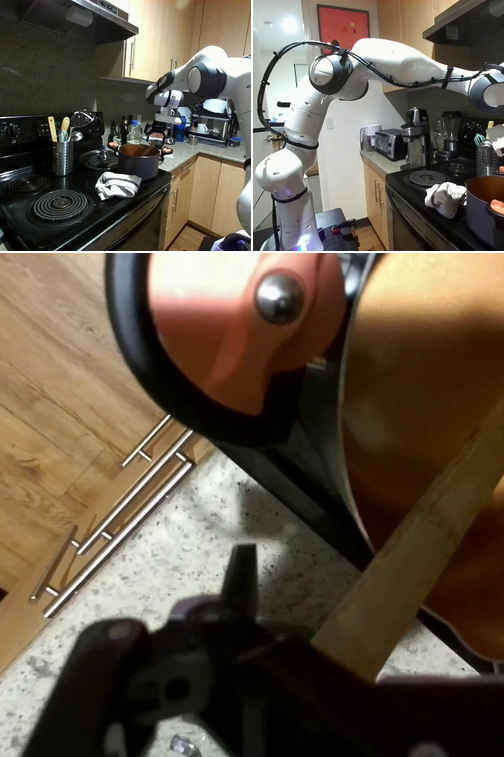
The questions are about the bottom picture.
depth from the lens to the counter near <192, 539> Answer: 15.0 inches.
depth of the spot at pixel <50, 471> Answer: 51.5 inches.
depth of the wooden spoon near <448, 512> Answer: 7.4 inches.
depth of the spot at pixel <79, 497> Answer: 52.6 inches.
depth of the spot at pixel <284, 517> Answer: 14.9 inches.
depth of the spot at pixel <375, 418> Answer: 11.9 inches.
